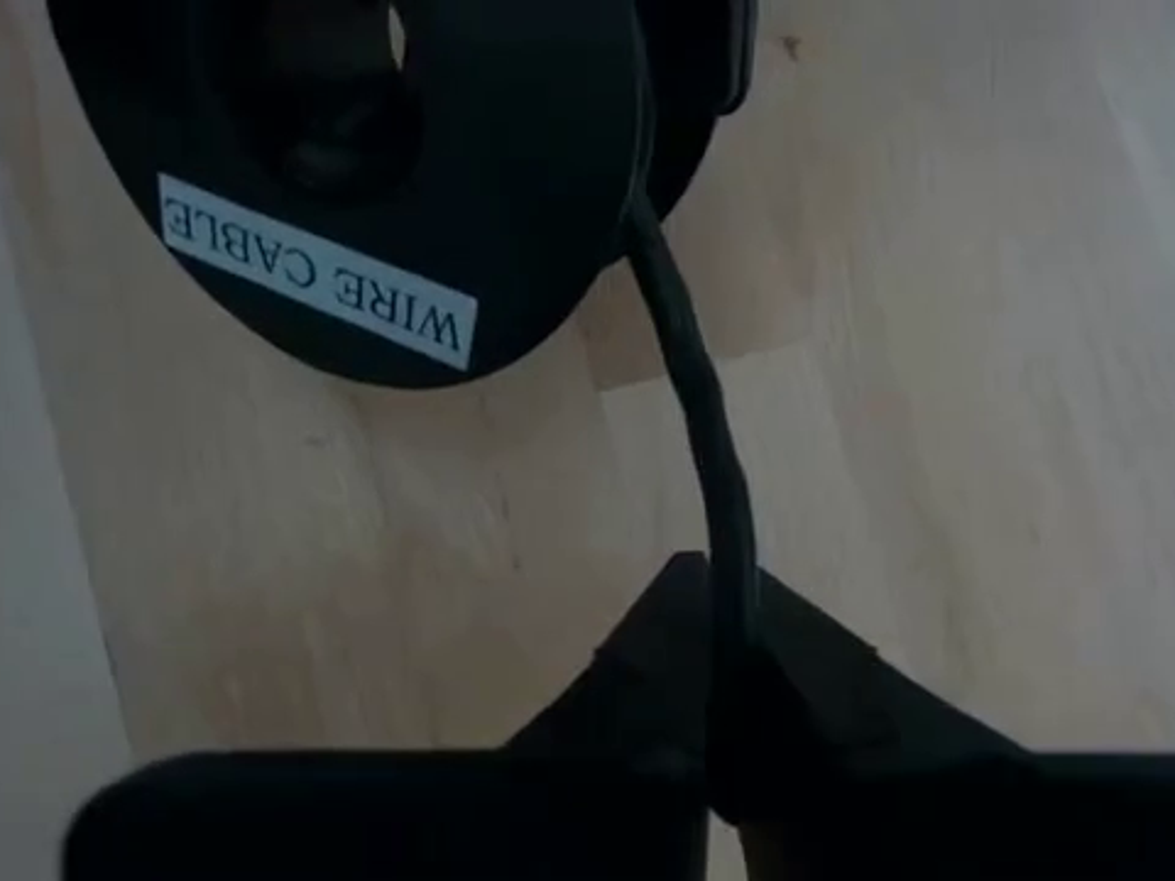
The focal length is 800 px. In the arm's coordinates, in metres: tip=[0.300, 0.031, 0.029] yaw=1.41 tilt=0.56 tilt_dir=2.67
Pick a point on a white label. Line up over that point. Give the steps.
White label: pixel (395, 304)
Spot straight below the gripper: (655, 582)
Gap right in the image: about -0.041 m
Gap up in the image: about 0.028 m
Image right, in the arm's axes = (cos(yaw), sin(yaw)) = (cos(1.41), sin(1.41)) = (0.160, 0.987)
Image up, in the arm's axes = (-sin(yaw), cos(yaw)) = (-0.987, 0.160)
Move = gap right * image right + gap up * image up = -0.041 * (0.160, 0.987) + 0.028 * (-0.987, 0.160) = (-0.034, -0.036) m
Target = tip + move = (0.300, 0.031) + (-0.034, -0.036) = (0.266, -0.005) m
Distance to move = sqrt((-0.034)^2 + (-0.036)^2) = 0.050 m
Lined up before the move (within 0.02 m)? 0.050 >= 0.02, so no
